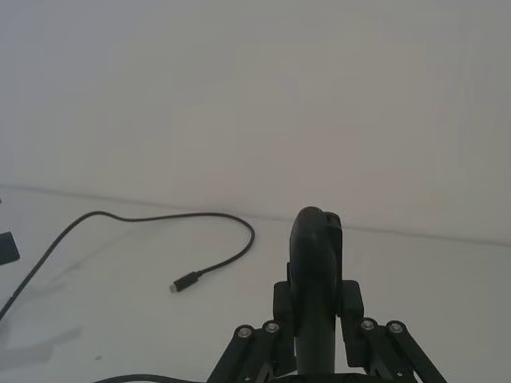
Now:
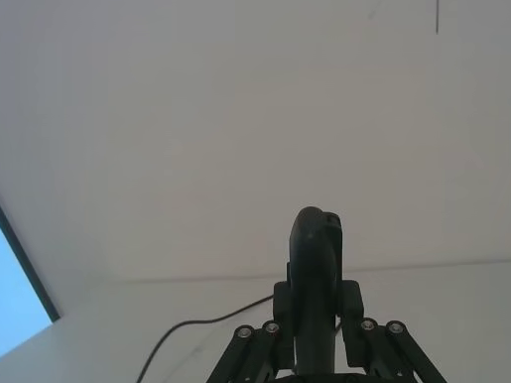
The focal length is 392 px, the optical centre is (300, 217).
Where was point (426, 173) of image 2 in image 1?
[355, 133]
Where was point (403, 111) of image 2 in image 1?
[350, 65]
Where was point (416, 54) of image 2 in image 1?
[377, 8]
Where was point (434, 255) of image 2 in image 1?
[342, 216]
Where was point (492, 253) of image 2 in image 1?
[395, 225]
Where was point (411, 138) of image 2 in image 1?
[350, 95]
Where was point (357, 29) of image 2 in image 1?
out of view
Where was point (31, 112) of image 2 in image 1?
out of view
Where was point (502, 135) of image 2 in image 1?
[433, 115]
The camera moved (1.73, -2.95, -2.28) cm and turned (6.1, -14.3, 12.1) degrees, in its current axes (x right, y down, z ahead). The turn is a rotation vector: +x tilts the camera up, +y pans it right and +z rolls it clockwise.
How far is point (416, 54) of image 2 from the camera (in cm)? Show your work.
In image 1: (377, 8)
Lens distortion: small
Without the rotation = (377, 8) rotated by (-6.1, 14.3, -12.1) degrees = (434, 25)
Parallax in y = 25 − 54 = -29 px
Pixels from centre = 25 − 217 = -192 px
Depth = (focal length × move down − pixels from centre × move ahead) ÷ parallax = (392 × (-2.95) − (-192) × (-2.28)) ÷ (-29) = (-1156.4 − 437.76) ÷ (-29) = -1594.16 ÷ (-29) = 55.0 cm
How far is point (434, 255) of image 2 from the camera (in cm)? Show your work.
In image 1: (342, 216)
Lens distortion: small
Without the rotation = (342, 216) rotated by (-6.1, 14.3, -12.1) degrees = (449, 239)
Parallax in y = 239 − 255 = -16 px
Pixels from centre = 239 − 217 = 22 px
Depth = (focal length × move down − pixels from centre × move ahead) ÷ parallax = (392 × (-2.95) − 22 × (-2.28)) ÷ (-16) = (-1156.4 − (-50.16)) ÷ (-16) = -1106.24 ÷ (-16) = 69.1 cm
